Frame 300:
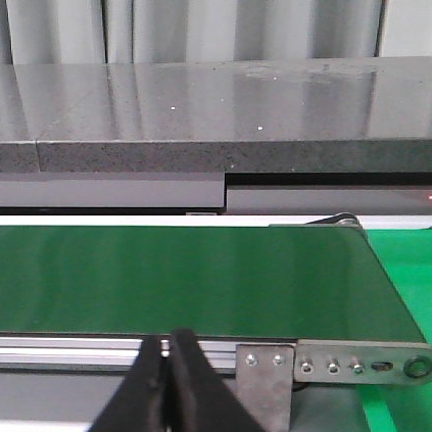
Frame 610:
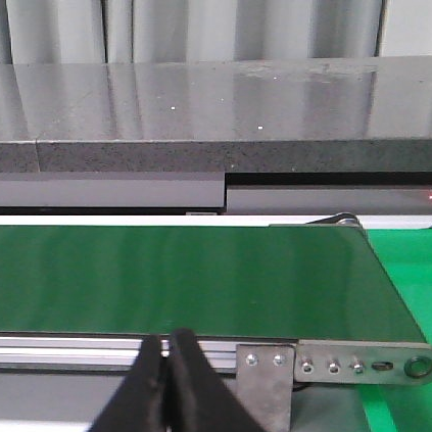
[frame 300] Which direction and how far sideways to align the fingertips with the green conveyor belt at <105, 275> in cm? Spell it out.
Five centimetres left.
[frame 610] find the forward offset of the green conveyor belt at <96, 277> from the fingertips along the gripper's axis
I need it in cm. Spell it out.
Twenty-three centimetres.
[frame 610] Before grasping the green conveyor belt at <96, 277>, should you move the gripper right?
No.
